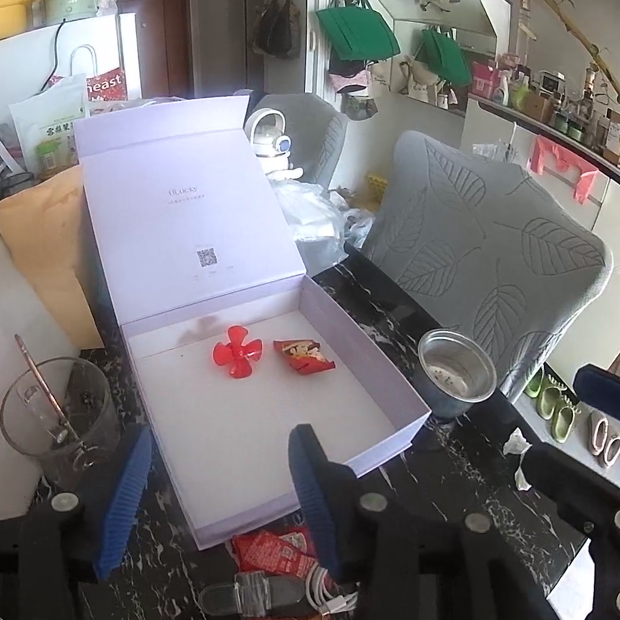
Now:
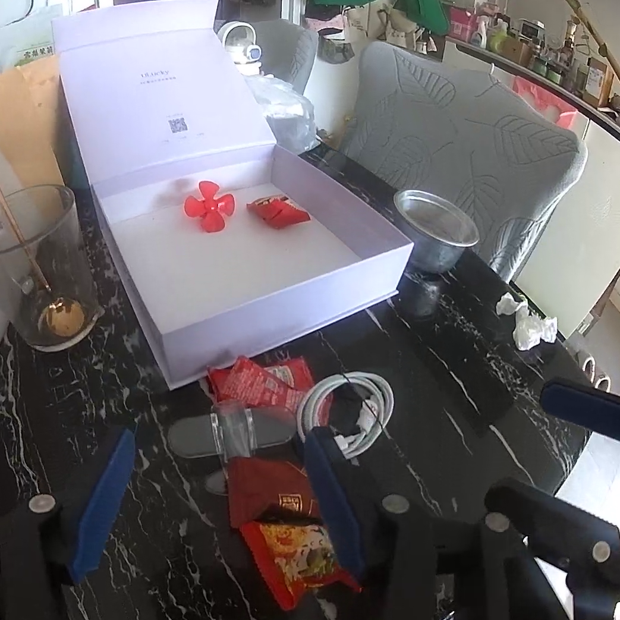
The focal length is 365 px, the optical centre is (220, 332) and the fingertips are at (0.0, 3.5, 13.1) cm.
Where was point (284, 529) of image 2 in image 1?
out of view
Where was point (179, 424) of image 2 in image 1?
[208, 590]
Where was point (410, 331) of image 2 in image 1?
[417, 485]
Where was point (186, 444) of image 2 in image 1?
[213, 605]
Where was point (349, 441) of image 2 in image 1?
[347, 600]
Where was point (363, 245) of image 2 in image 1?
[387, 403]
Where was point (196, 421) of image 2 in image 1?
[222, 588]
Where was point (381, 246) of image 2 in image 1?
[403, 411]
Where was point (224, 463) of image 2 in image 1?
[244, 618]
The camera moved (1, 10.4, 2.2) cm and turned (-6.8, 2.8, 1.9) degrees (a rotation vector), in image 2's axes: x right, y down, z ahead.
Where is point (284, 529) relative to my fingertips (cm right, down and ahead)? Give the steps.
Same point in image 1: out of view, so can't triangulate
Depth ~ 16.6 cm
Right of the camera ~ 3.3 cm
Down from the camera ~ 10.1 cm
Offset = (right, down, depth) - fingertips = (3.3, 10.1, 16.6) - (0.0, 3.5, 13.1) = (3.3, 6.6, 3.5) cm
Between the fingers? no
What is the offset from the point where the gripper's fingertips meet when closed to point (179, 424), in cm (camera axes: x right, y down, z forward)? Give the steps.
Same point in image 1: (208, 590)
Lens distortion: too large to triangulate
Depth ~ 21.2 cm
Right of the camera ~ -2.4 cm
Down from the camera ~ 5.5 cm
Offset = (right, down, depth) - fingertips = (-2.4, 5.5, 21.2) - (0.0, 3.5, 13.1) = (-2.4, 2.0, 8.1) cm
Between the fingers? no
